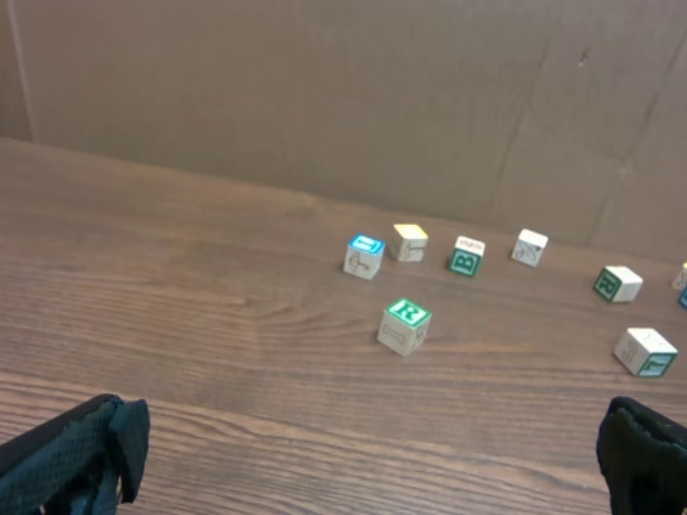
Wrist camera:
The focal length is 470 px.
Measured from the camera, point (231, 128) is 60.6 centimeters away.
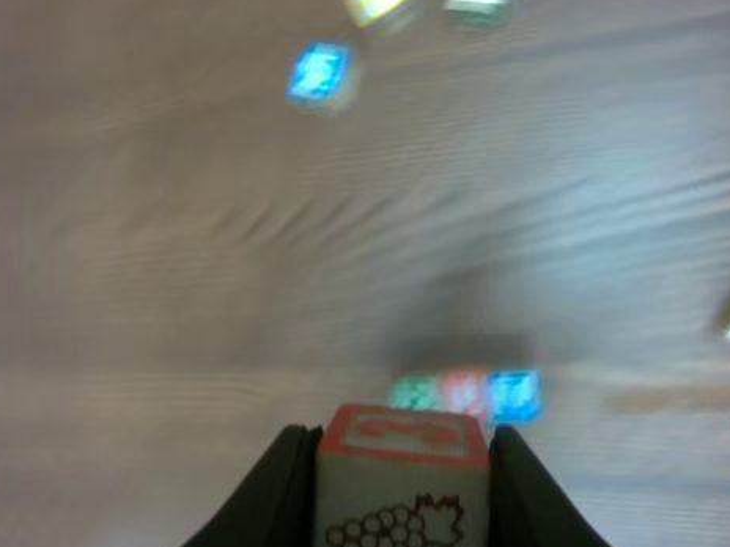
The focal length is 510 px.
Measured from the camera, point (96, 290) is 42.7 centimeters away.
